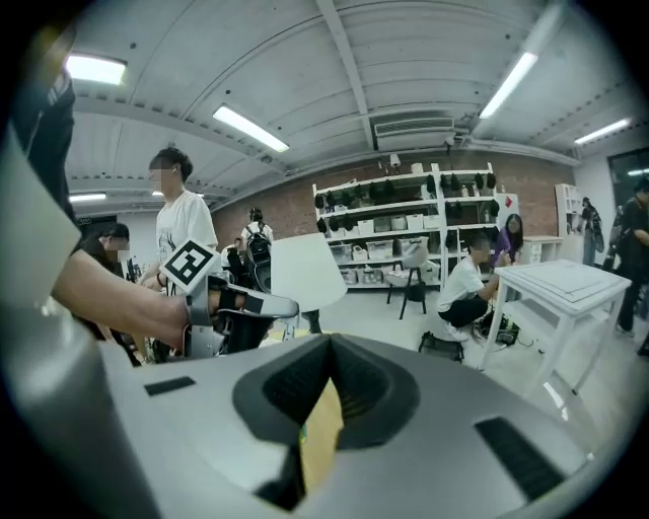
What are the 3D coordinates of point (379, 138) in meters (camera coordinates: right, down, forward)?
(0.857, -2.061, 2.150)

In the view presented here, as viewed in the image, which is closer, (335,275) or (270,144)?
(335,275)

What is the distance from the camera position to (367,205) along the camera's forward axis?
241.9 cm

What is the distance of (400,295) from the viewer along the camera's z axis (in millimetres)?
2387

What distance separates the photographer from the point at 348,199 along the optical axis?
2.494 meters

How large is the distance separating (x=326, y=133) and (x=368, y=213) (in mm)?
1680

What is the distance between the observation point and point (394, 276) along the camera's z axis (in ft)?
6.401

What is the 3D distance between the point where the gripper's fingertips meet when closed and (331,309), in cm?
231.0

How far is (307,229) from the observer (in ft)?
11.565

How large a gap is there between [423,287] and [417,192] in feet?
6.228

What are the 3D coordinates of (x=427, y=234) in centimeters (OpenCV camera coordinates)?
(167.4, -41.8, 235.0)

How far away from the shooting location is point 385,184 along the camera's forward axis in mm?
2178

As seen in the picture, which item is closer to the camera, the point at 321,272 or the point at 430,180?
the point at 321,272

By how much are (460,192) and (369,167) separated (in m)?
1.792

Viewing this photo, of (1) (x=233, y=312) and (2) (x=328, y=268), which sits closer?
(1) (x=233, y=312)

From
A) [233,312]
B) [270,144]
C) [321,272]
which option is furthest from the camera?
[270,144]

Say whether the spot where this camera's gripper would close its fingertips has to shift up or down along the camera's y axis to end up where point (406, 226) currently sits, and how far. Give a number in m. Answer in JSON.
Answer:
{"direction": "up", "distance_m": 0.566}

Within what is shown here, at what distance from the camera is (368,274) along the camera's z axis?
2.544 metres

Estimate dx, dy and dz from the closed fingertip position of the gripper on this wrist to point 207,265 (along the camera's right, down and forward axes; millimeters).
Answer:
(-150, -45, 61)

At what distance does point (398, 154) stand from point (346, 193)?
147.0cm

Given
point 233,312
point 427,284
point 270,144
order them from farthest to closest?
point 427,284 > point 270,144 > point 233,312

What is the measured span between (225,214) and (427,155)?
5736 mm

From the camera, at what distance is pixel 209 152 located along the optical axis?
2067 mm

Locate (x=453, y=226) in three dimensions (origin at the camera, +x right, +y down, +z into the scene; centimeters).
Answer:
(193.3, -50.7, 197.9)

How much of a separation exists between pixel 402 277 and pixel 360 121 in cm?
259.0

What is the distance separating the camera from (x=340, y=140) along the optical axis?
8.469 ft

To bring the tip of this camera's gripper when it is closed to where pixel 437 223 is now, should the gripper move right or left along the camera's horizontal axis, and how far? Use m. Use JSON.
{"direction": "right", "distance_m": 1.645}
